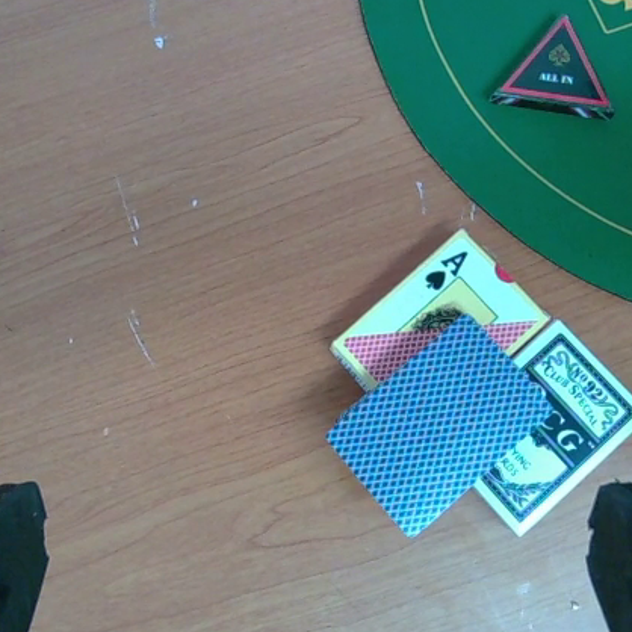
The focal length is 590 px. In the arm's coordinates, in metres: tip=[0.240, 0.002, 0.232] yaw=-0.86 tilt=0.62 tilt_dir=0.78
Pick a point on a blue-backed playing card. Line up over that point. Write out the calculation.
Blue-backed playing card: at (418, 440)
Where the gripper would land: (335, 453)
Error right in the picture ≈ 0.038 m
Error up in the picture ≈ 0.006 m
Picture right, in the arm's axes = (cos(yaw), sin(yaw)) = (cos(-0.86), sin(-0.86)) = (0.652, -0.758)
Picture up, in the arm's axes = (-sin(yaw), cos(yaw)) = (0.758, 0.652)
Move = error right * picture right + error up * picture up = 0.038 * (0.652, -0.758) + 0.006 * (0.758, 0.652) = (0.029, -0.025) m
Target = tip + move = (0.240, 0.002) + (0.029, -0.025) = (0.269, -0.023) m
Distance to move = sqrt(0.029^2 + (-0.025)^2) = 0.038 m
Lined up already (within 0.02 m)? 0.038 >= 0.02, so no
